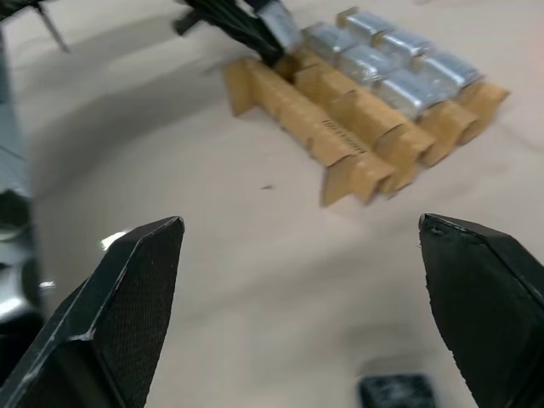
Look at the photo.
How far is pixel (373, 154) from where the picture was taken?
Answer:
248 millimeters
How far off is pixel (431, 94) from whoever took this picture?
Answer:
256 millimeters
Between pixel (36, 189) and pixel (166, 265), which is at greater depth?
Answer:
pixel (36, 189)
If you measured straight from pixel (373, 154) to pixel (354, 61) with a ruler, what would you get?
Answer:
91 millimeters
what depth is pixel (473, 111) at
Answer:
263 millimeters
Is pixel (441, 235) more remote from the camera than pixel (354, 61)? (Y/N)
Answer:
N
Tell me the distance between pixel (441, 235) and pixel (166, 265).
Answer:
72 millimeters
Measure how far pixel (431, 94) and pixel (473, 111) are from each other.
Answer:
39 millimeters
